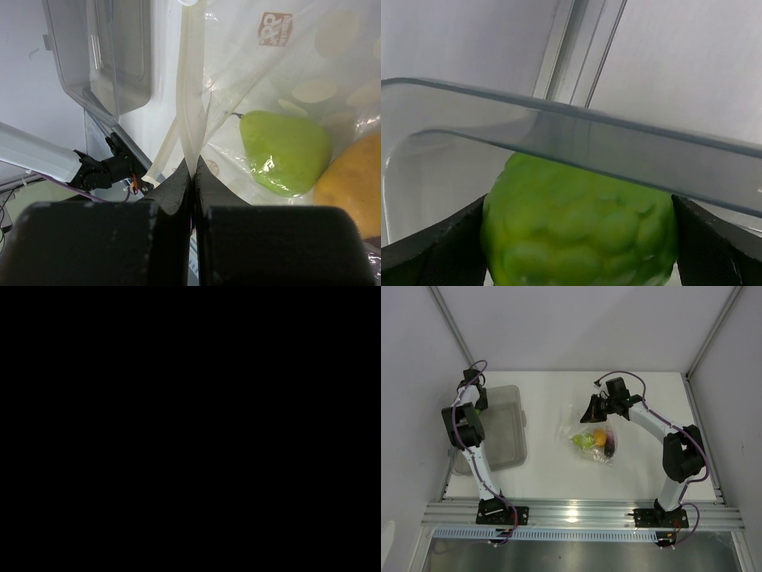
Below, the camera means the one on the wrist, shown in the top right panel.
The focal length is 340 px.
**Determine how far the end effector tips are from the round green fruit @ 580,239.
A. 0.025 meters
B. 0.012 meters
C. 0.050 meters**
C

